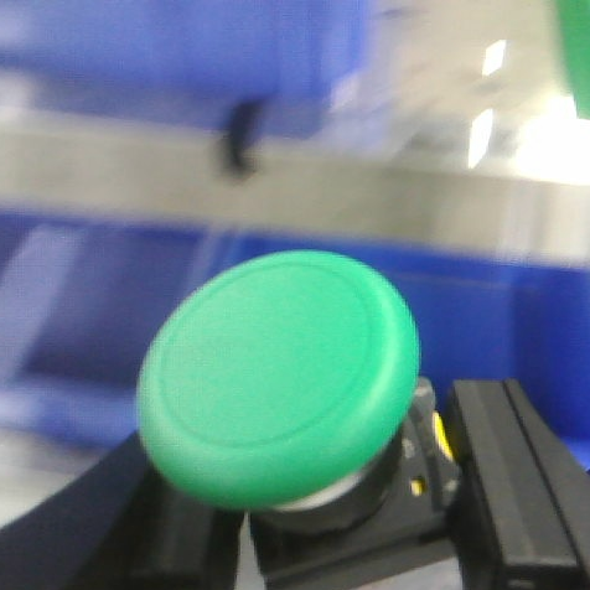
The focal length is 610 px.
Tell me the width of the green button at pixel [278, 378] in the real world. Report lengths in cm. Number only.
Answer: 3.9
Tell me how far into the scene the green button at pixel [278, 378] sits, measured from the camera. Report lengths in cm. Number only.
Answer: 8.2
